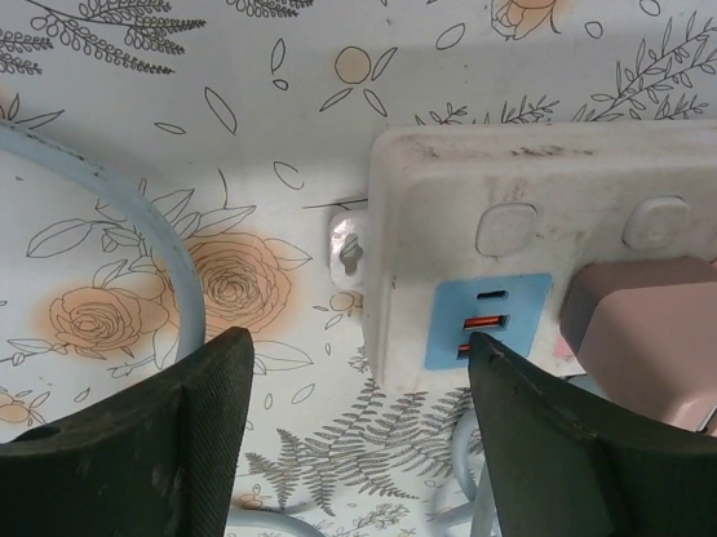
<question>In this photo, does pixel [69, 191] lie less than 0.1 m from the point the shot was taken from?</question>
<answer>nope</answer>
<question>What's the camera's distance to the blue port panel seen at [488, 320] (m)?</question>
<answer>0.147 m</answer>
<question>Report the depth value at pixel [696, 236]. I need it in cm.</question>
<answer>14.1 cm</answer>
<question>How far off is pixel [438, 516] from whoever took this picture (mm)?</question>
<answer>273 mm</answer>
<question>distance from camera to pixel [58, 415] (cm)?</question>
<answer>17.7 cm</answer>
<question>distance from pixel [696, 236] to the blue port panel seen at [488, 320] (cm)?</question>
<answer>6.2 cm</answer>
